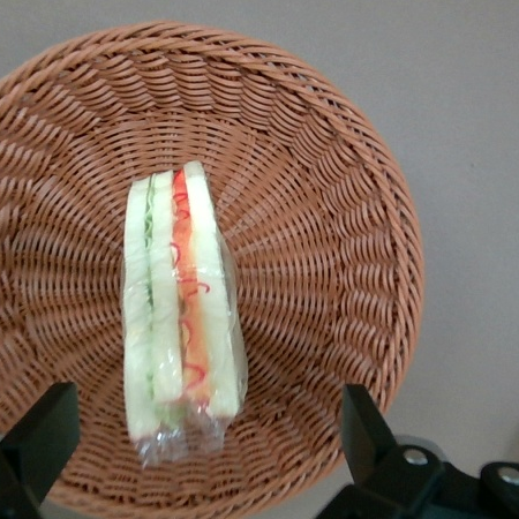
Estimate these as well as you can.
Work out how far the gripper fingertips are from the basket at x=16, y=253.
approx 19.8 cm
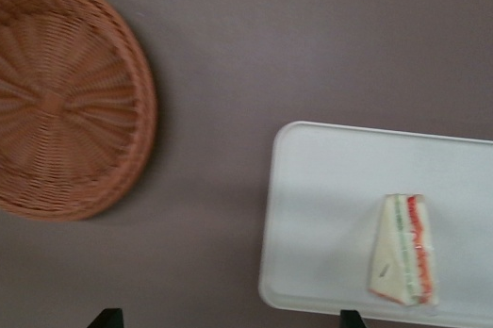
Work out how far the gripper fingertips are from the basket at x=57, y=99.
approx 43.6 cm
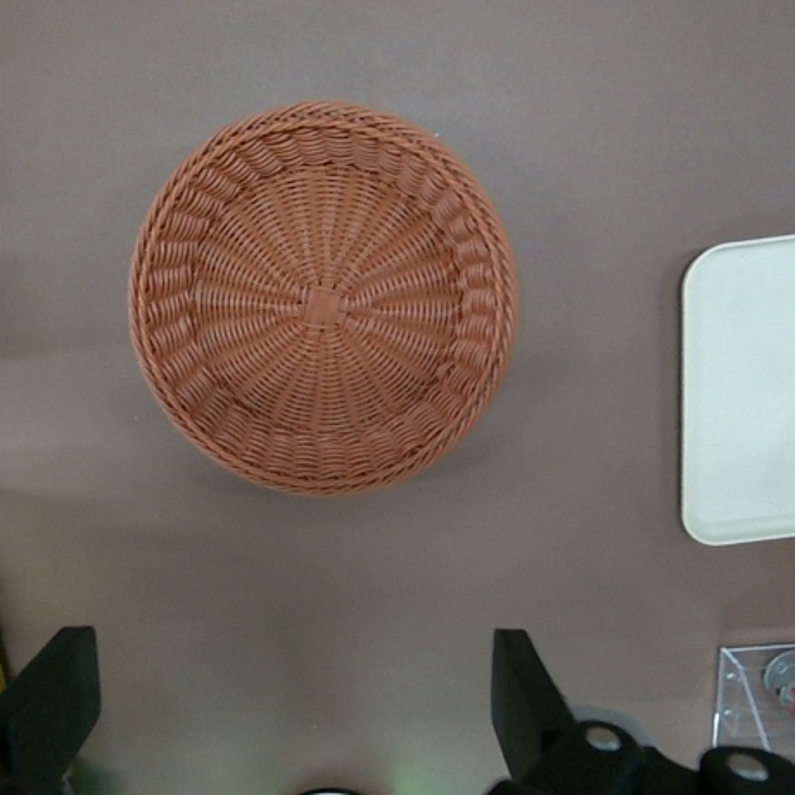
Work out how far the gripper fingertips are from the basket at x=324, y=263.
approx 41.6 cm
